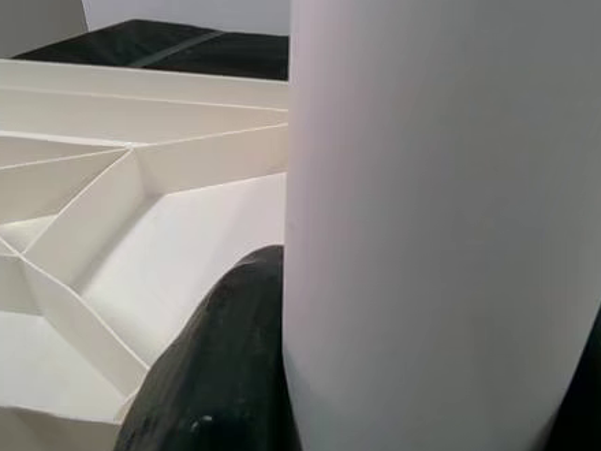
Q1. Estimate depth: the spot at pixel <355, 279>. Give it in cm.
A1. 5 cm

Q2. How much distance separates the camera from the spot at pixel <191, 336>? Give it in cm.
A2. 6 cm

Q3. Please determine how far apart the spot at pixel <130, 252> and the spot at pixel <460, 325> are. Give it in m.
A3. 0.25 m

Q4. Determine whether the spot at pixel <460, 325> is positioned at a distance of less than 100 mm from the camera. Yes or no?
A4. yes

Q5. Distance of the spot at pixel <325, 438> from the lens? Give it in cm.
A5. 6 cm

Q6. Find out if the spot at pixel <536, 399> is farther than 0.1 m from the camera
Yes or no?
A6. no

